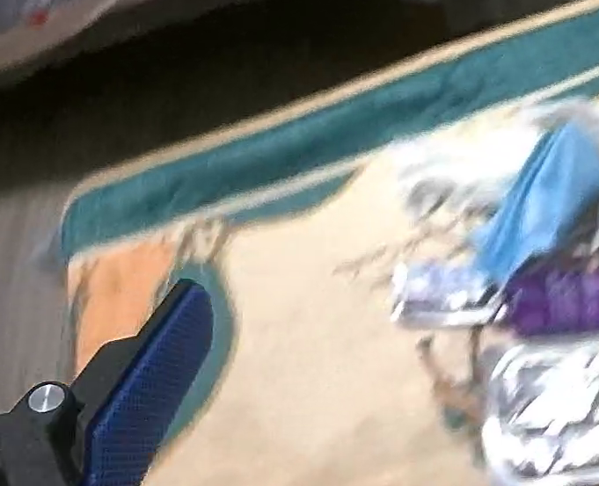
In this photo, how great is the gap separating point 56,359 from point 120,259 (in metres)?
0.35

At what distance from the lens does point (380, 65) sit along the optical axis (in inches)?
26.78

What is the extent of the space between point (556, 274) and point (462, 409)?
0.08 meters

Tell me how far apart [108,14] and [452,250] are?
52.8 cm

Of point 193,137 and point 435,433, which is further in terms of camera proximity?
point 193,137

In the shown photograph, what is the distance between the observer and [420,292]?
10.77 inches

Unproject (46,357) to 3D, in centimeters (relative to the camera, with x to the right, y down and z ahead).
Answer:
(-31.7, 15.2, 61.2)

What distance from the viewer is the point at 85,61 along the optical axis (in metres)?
0.89

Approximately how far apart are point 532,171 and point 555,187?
16 mm

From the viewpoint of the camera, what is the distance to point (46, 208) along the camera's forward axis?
0.73m

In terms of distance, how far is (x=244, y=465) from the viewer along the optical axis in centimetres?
25.9

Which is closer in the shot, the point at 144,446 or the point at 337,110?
the point at 144,446

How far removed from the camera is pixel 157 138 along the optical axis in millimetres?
731

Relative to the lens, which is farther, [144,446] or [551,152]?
[551,152]

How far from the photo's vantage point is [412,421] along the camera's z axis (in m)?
0.25

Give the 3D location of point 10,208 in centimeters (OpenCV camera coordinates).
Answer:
(-45.3, -2.9, 75.7)

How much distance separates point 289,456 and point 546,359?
0.13m

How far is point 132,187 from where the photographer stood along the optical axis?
362 millimetres

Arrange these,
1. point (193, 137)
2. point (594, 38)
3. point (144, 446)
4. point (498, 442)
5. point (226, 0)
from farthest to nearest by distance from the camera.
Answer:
1. point (193, 137)
2. point (226, 0)
3. point (594, 38)
4. point (498, 442)
5. point (144, 446)

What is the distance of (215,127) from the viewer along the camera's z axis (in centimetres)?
71.0

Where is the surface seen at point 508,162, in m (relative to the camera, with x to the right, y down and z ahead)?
(0.116, -0.043, 0.282)

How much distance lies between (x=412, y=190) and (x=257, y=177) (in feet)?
0.32

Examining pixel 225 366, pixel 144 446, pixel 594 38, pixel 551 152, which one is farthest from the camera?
pixel 594 38
